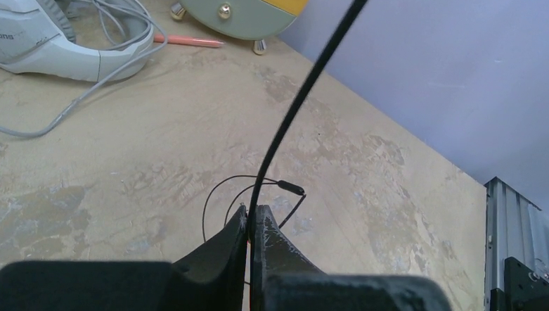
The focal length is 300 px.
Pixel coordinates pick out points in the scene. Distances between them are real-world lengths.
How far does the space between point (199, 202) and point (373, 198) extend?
24.7cm

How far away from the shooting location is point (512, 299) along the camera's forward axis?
1.272ft

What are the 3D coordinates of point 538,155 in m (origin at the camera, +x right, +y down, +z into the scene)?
(0.472, 0.001, 0.539)

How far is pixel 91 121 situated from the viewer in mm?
333

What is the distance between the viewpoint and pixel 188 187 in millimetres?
327

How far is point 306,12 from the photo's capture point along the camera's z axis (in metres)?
0.63

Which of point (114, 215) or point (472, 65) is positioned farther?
point (472, 65)

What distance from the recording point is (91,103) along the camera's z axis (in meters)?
0.35

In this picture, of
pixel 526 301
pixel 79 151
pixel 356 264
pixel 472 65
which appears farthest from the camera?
pixel 472 65

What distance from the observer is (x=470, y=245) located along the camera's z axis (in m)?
0.44

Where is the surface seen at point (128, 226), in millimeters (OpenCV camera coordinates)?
(-135, 66, 276)

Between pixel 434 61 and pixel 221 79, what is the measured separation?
0.39m

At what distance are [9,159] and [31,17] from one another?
0.14m

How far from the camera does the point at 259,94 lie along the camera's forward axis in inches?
19.06

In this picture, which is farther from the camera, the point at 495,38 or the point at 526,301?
the point at 495,38

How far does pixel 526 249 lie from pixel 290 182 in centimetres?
41.2

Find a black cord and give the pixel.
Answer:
(301, 96)

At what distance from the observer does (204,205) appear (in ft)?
1.05
